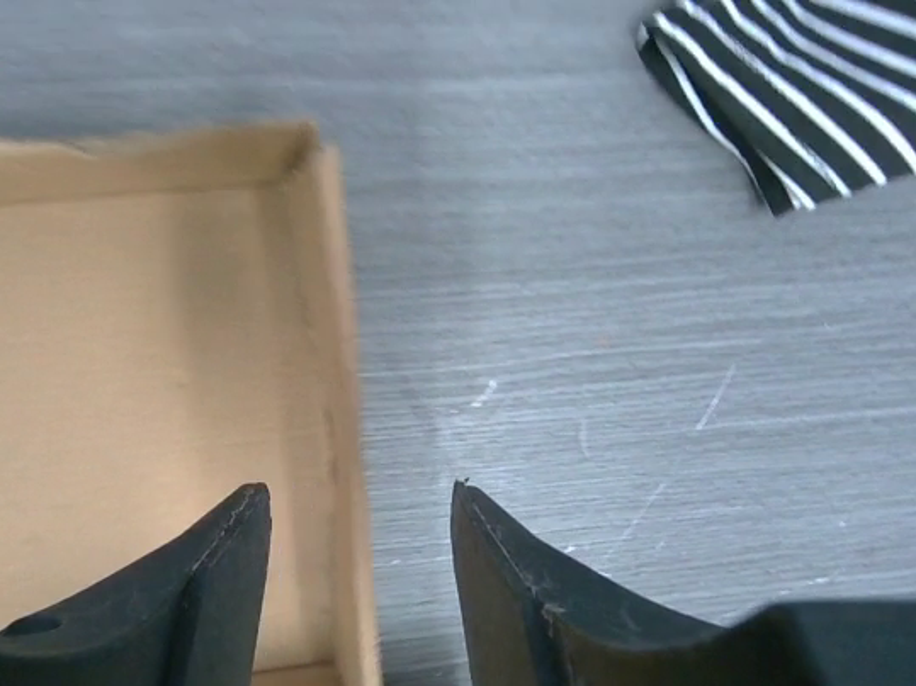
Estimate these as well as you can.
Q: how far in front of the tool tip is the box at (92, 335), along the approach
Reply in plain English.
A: For the fingertips to be even with the box at (92, 335), the arm must advance 84mm.
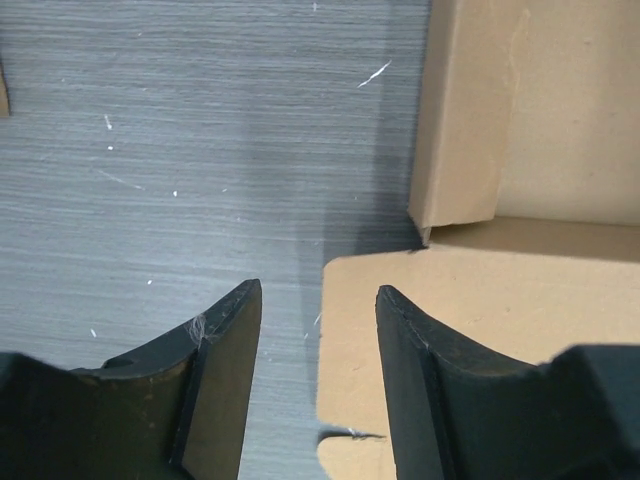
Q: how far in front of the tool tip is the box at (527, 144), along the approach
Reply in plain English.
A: For the fingertips to be even with the box at (527, 144), the arm must advance 127mm.
